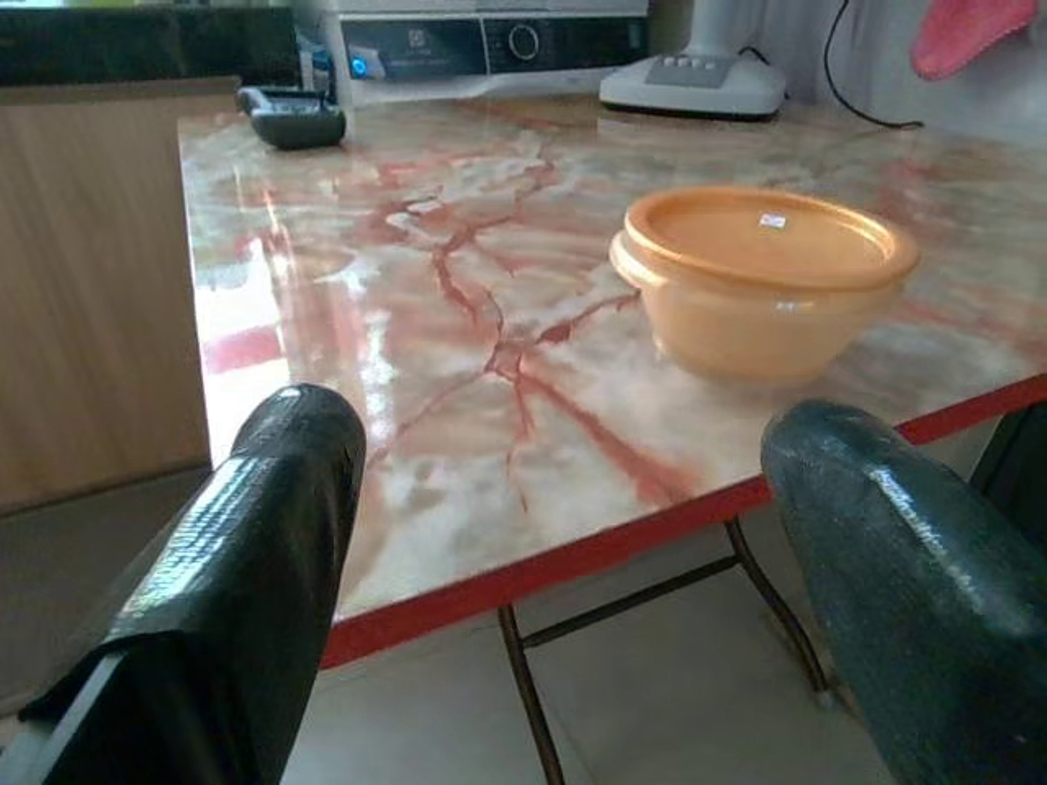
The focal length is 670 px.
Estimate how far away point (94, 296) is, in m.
1.070
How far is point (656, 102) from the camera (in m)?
0.837
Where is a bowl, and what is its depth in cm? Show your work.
Position in the image: (758, 282)
Edge pixels: (616, 270), (896, 298)
Size in pixels = sqrt((896 - 616)^2 + (298 - 270)^2) = 281 px
True size ≈ 11.0 cm
Depth = focal length * true size / size in pixels = 670 * 11.0 / 281 = 26.2 cm
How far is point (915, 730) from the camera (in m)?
0.069
